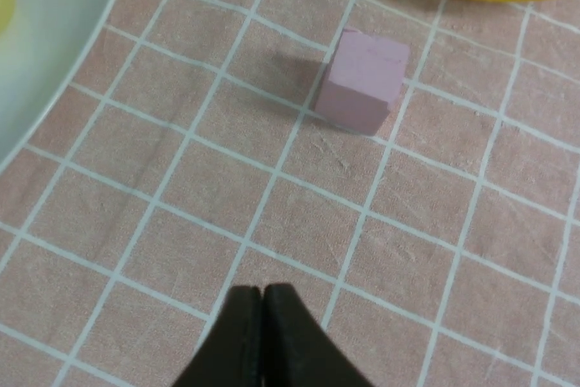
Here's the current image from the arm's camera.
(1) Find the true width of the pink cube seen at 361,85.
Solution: 1.4 inches
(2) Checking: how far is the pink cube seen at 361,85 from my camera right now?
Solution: 10.9 inches
